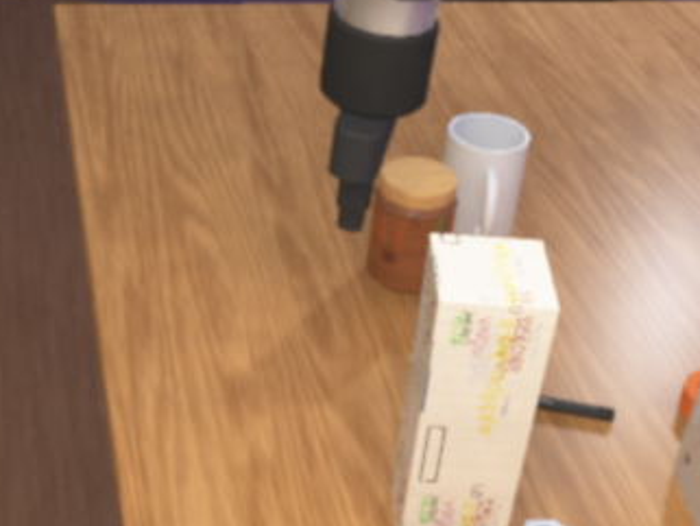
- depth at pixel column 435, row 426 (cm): 73.6
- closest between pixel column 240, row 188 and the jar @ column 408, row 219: jar @ column 408, row 219
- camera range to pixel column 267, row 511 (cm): 82.7
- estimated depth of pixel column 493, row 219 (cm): 104.7
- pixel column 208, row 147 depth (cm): 122.2
